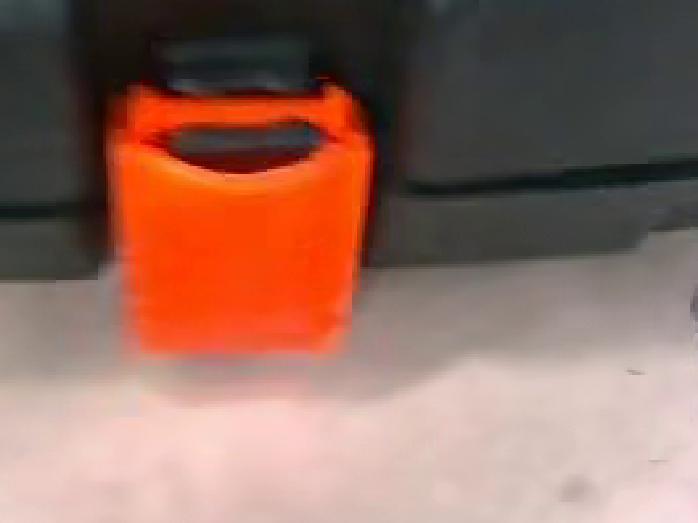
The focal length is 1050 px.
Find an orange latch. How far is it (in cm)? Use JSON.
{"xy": [239, 191], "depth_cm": 10.9}
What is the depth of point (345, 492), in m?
0.12
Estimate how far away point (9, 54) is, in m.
0.10
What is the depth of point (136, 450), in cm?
12.6
